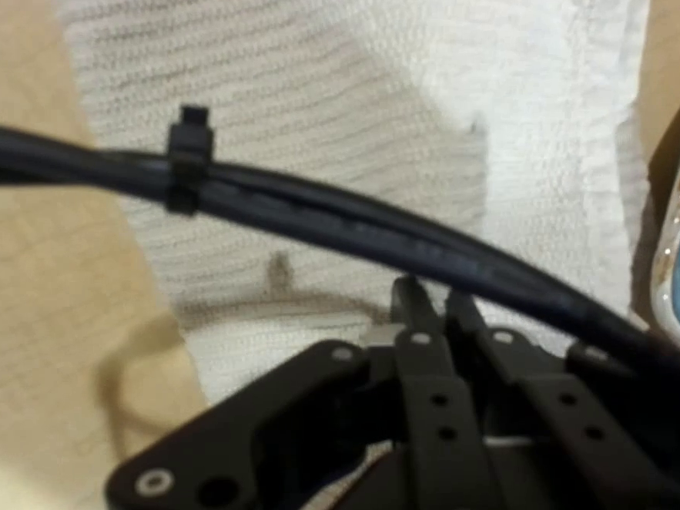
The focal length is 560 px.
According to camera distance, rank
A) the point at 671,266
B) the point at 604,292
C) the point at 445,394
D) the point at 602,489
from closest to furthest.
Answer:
the point at 602,489 → the point at 445,394 → the point at 671,266 → the point at 604,292

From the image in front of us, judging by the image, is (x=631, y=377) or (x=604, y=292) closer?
(x=631, y=377)

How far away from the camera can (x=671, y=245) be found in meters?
0.16

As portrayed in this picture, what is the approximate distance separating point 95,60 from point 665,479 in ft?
0.61

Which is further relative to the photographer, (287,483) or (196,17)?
(196,17)

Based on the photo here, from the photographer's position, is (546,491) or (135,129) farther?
(135,129)

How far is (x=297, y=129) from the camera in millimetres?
192

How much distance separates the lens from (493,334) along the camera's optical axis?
0.13 m

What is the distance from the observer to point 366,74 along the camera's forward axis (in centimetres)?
18.6

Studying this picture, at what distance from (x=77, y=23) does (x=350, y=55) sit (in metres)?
0.09

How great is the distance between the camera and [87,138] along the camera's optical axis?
0.19m

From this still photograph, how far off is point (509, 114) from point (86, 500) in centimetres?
22.2

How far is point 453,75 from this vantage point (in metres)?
0.19

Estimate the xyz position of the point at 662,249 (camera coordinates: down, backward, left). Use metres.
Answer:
(-0.001, -0.164, -0.092)

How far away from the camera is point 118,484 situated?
0.08 meters

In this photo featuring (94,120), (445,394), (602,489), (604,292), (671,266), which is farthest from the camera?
(604,292)

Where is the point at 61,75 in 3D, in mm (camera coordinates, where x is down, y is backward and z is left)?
(-58, -184, 91)

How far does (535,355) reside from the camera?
0.12 meters

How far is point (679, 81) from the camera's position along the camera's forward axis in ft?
0.66

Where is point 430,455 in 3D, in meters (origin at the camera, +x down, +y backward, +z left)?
(0.030, -0.083, -0.013)

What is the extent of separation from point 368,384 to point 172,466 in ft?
0.15

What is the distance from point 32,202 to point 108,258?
0.101 feet

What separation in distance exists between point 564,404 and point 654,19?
0.512 ft
